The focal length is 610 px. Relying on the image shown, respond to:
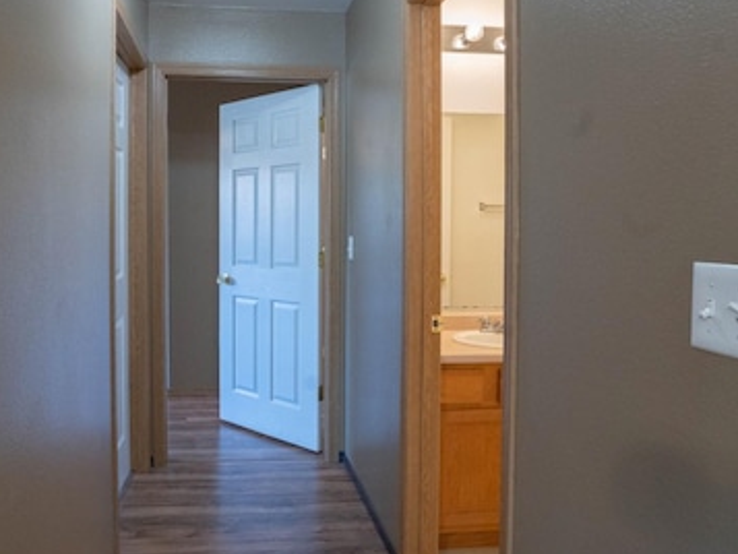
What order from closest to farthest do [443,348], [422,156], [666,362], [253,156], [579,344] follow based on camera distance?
[666,362], [579,344], [422,156], [443,348], [253,156]

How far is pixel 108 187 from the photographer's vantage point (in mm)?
1994

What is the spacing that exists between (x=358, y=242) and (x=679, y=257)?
203 cm

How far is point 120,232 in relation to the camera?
2.79 meters

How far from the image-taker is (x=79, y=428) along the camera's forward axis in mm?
1640

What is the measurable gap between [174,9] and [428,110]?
165 cm

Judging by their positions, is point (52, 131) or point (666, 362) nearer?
point (666, 362)

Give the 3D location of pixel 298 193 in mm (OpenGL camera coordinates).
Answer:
(-396, 464, -3288)

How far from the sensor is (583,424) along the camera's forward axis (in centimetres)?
114

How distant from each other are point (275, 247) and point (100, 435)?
1.71 metres

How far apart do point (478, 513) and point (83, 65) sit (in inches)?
83.1

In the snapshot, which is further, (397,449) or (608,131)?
(397,449)

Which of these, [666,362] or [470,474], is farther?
[470,474]

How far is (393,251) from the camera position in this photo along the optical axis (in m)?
2.30

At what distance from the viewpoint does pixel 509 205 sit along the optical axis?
139 cm

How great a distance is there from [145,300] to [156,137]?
0.83 m

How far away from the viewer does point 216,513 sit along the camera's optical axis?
8.76 ft

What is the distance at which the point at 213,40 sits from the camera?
2.98 m

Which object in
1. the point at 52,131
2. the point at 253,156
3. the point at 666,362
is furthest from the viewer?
the point at 253,156

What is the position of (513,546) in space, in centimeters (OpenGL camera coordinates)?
(30, -58, -143)

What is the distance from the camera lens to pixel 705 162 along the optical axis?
2.75 ft

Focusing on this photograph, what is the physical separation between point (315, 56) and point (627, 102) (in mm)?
2394

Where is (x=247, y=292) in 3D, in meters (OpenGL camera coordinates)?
(-0.75, -0.09, -3.64)
